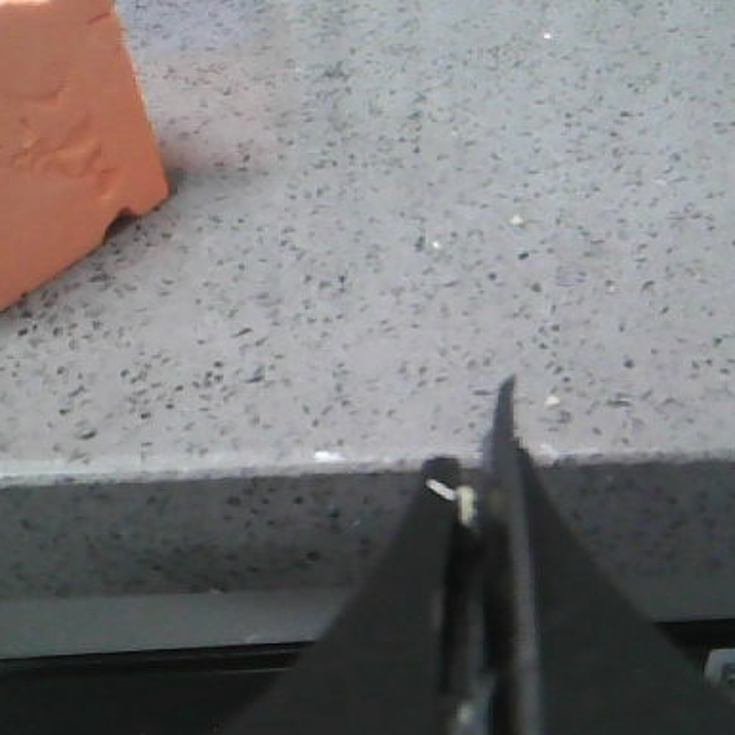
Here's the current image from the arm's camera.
Q1. Along the gripper's pointing direction, would the block at [6, 146] lie beyond a 10 centimetres advance? (yes/no)
A1. No

Q2. Relative to the gripper, how far over to the left or right is the block at [6, 146]? Reply in plain English.
A2. Roughly 9.4 centimetres to the left for the block at [6, 146].

Q3. In the camera's picture, would you move the gripper up or down to point at the block at [6, 146]? Reply in plain English.
A3. The gripper should go up.

